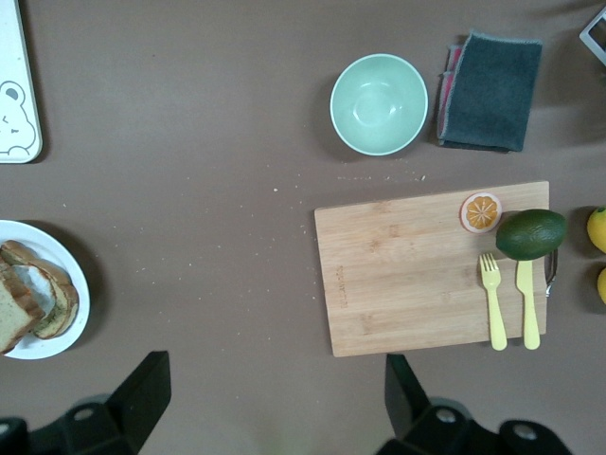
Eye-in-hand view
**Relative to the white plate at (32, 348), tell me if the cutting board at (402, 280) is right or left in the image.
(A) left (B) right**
(B) right

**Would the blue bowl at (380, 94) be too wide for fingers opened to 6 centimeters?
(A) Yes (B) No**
(A) Yes

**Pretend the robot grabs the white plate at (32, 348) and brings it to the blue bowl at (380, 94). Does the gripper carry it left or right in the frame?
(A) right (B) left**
(A) right

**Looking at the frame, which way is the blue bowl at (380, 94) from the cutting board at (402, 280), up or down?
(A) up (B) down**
(A) up

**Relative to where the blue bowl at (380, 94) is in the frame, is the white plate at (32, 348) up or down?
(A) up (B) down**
(B) down

